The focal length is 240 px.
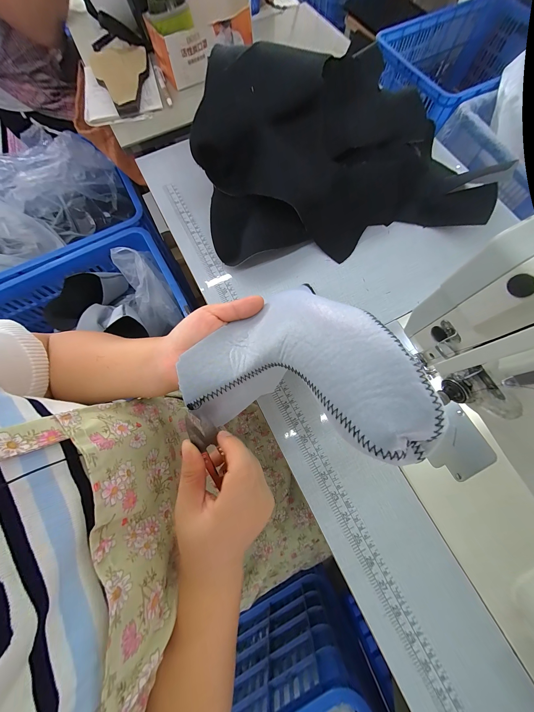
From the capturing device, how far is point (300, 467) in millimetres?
317

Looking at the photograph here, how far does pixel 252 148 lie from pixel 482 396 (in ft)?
1.338

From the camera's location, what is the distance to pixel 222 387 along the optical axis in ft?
0.671

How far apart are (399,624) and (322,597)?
38.7cm

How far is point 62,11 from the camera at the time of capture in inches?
21.99

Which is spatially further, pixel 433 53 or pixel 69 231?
pixel 433 53

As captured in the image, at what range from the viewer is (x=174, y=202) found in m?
0.441

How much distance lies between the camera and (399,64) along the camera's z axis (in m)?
0.774

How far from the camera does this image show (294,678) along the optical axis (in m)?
0.418

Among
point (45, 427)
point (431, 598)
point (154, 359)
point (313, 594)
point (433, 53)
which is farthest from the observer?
point (433, 53)

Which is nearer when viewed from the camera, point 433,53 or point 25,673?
point 25,673

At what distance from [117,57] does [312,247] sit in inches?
23.99

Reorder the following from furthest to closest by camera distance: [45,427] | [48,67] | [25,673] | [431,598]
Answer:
[48,67], [431,598], [45,427], [25,673]

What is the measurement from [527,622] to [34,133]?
1.219 m

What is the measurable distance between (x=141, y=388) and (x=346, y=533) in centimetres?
29.7

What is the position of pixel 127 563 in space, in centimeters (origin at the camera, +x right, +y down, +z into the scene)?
(-10.7, 15.9, 18.5)

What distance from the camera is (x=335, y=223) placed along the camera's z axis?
384 mm

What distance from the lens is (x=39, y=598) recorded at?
0.144 m

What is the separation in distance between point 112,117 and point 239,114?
1.052 ft

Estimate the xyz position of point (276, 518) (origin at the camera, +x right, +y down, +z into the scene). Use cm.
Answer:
(1.6, 29.4, 43.5)

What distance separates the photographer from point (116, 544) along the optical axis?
0.620 feet

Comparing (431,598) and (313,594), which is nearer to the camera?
(431,598)

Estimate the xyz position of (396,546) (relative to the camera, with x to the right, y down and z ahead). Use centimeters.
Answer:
(15.5, 22.7, 28.6)
